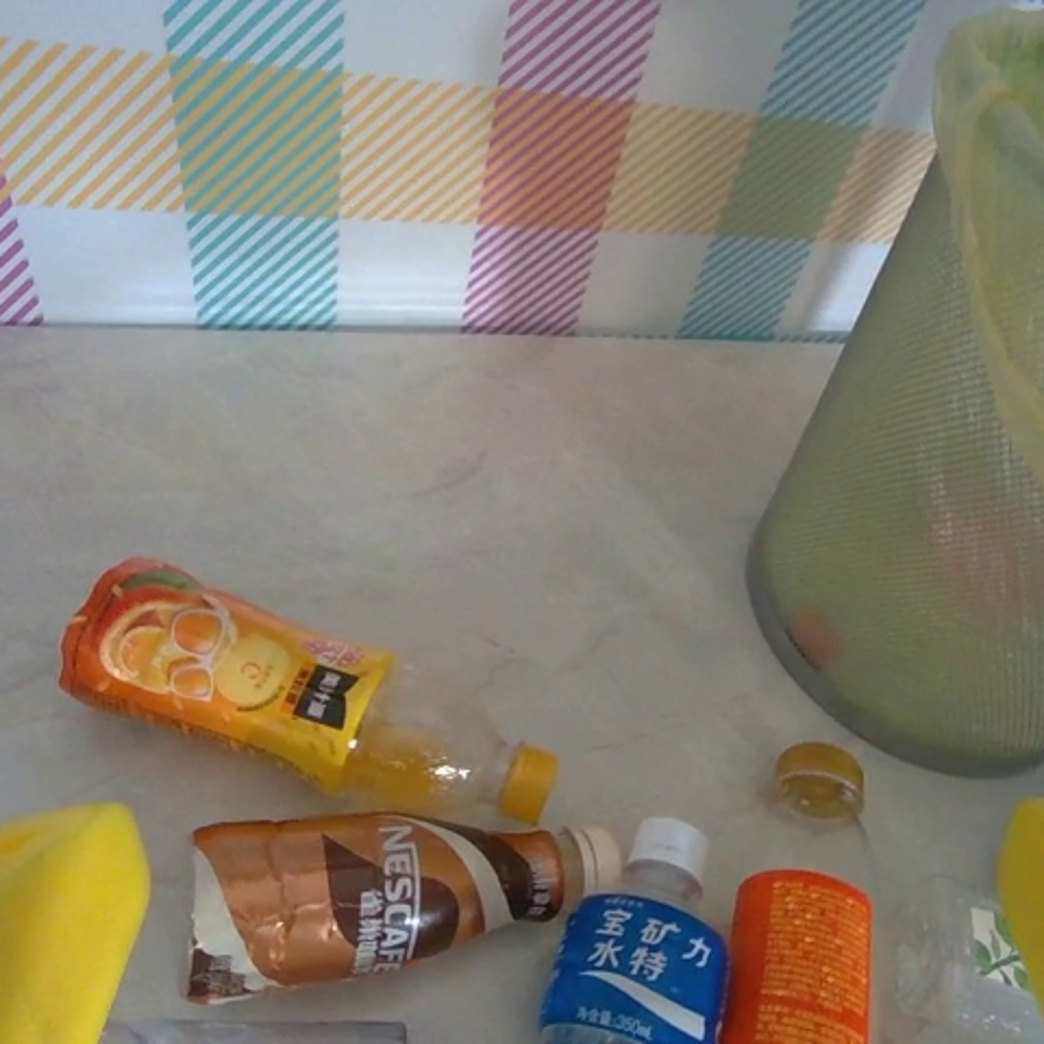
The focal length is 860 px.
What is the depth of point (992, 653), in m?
0.373
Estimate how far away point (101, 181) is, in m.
0.469
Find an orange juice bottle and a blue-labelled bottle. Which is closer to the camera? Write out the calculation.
Orange juice bottle: at (168, 651), depth ≈ 33.4 cm
Blue-labelled bottle: at (642, 962), depth ≈ 29.1 cm
Comparison: 29.1 < 33.4
Closer to the camera: blue-labelled bottle
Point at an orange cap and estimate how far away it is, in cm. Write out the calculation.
Position in the image: (529, 781)
Edge pixels: (516, 818), (542, 749)
Span in the image = sqrt((542 - 516)^2 + (818 - 749)^2) = 74 px
Real span ≈ 3.0 cm
Depth = focal length * real span / span in the image = 860 * 3.0 / 74 = 34.9 cm
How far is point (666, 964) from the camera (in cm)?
29.1
